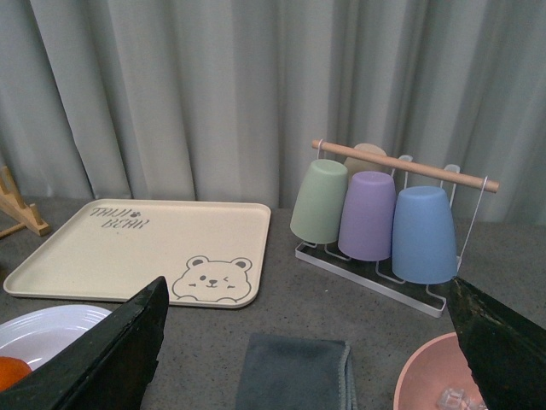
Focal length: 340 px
Figure out whether the spot at pixel column 45, row 366 or the spot at pixel column 308, row 259 is nearer the camera. The spot at pixel column 45, row 366.
How far are the spot at pixel column 275, row 126 and the spot at pixel column 308, row 259 from each other? Roughly is fine. Don't use digits. Twenty-six centimetres.
Depth-wise, the spot at pixel column 38, row 377 or the spot at pixel column 275, row 126: which comes first? The spot at pixel column 38, row 377.
The spot at pixel column 410, row 98 or the spot at pixel column 455, row 43, farther from camera? The spot at pixel column 410, row 98.
How far away from the viewer does the spot at pixel column 90, row 34 sit? Roughly is fine. Don't use digits. Fifty-six centimetres.
Could you work out the distance between the spot at pixel column 455, row 43 and the spot at pixel column 38, row 377? Roughly is fine. Don't use digits. Sixty-four centimetres.
